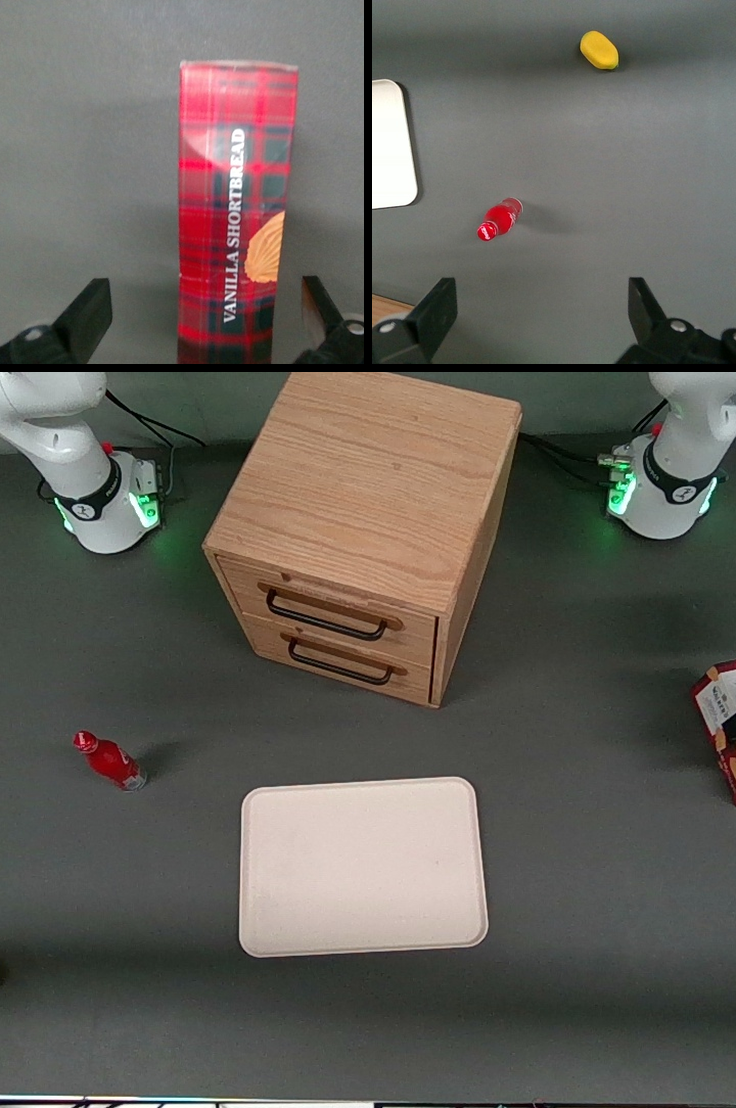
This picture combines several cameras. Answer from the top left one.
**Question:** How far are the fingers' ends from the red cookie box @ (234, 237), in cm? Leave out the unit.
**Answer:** 5.4

